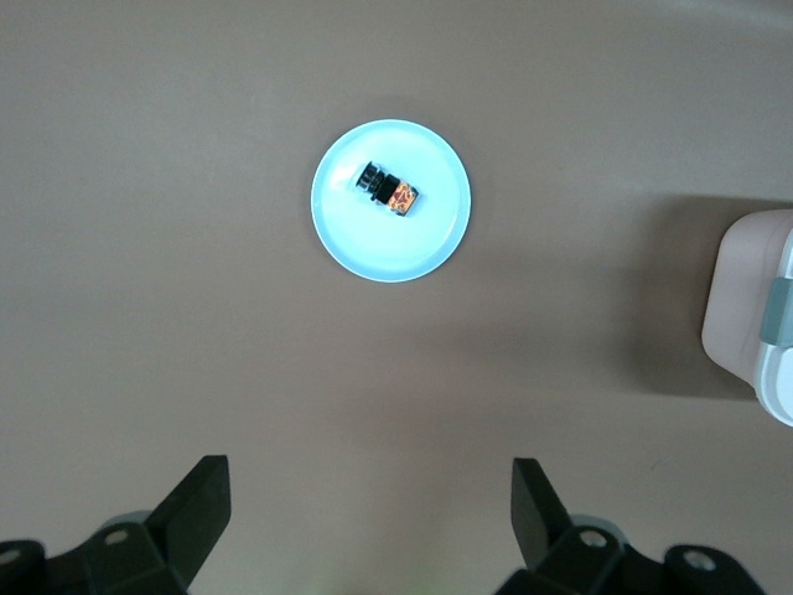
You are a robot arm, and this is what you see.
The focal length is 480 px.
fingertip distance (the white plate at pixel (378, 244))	17.2 inches
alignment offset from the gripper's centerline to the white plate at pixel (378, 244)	left: 0.7 inches, up: 3.7 inches
